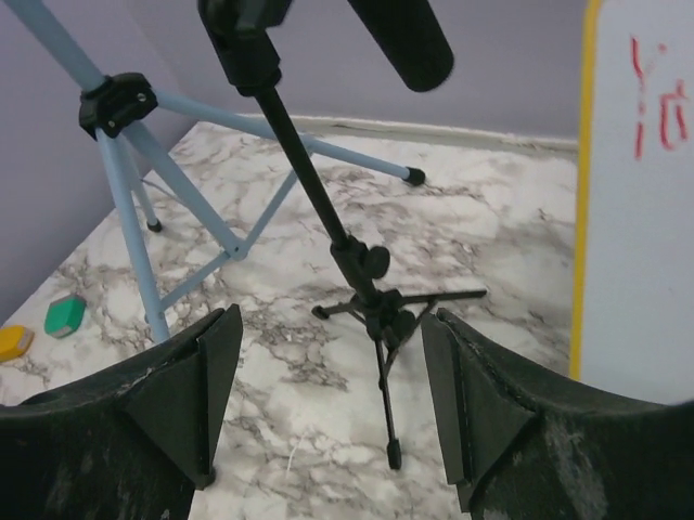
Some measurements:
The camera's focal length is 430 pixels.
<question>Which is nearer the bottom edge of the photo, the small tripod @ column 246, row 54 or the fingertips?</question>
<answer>the fingertips</answer>
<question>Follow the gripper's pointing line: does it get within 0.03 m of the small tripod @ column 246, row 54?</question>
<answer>no</answer>
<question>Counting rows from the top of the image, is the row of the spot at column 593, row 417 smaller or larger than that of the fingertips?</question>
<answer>larger</answer>
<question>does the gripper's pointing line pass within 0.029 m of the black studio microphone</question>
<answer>no</answer>
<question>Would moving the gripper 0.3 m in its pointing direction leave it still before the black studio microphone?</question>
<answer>no</answer>
